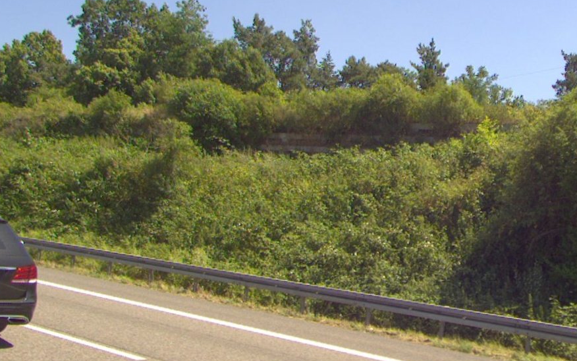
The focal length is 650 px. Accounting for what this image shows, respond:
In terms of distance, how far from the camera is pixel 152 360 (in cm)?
798

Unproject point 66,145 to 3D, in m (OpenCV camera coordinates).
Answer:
(-12.18, -1.74, 39.91)

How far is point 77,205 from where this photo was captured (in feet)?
97.8

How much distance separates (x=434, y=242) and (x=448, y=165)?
464 centimetres

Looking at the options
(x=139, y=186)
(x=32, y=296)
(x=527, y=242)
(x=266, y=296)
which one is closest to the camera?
(x=32, y=296)

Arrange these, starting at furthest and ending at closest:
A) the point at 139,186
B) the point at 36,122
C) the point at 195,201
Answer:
the point at 36,122 > the point at 139,186 > the point at 195,201

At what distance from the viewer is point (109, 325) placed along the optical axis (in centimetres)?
1075

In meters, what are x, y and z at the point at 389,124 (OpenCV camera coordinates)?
(4.65, -2.49, 29.86)

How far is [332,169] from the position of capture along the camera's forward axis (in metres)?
26.5

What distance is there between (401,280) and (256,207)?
30.7 feet

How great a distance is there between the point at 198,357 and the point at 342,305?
9600 mm

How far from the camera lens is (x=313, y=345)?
1091cm

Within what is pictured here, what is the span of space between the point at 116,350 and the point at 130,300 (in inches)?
251

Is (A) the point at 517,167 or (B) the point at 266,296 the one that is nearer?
(A) the point at 517,167

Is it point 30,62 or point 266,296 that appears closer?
point 266,296

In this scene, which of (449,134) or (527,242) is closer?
(527,242)

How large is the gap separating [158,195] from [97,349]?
19995 mm

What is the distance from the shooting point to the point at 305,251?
66.2 ft

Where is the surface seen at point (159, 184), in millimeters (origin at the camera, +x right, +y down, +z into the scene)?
(-5053, 209, 27707)

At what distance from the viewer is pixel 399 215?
20521 millimetres

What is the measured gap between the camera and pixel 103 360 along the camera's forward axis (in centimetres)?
771

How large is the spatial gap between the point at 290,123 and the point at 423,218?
1476cm

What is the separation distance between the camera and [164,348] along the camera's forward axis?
9.07m
